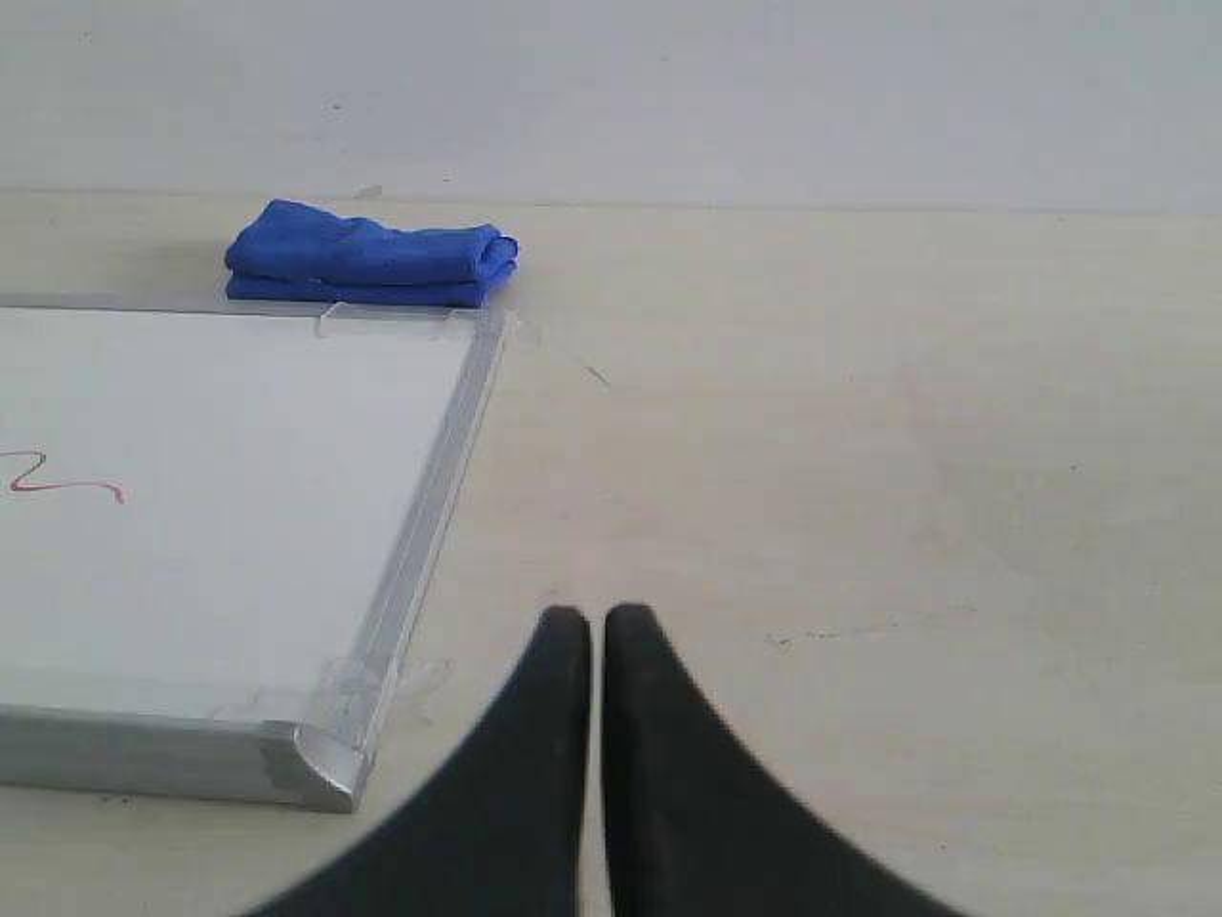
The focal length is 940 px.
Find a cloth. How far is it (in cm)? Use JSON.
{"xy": [375, 256], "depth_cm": 53.4}
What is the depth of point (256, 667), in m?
0.334
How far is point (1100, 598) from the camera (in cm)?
36.0
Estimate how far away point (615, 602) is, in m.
0.360
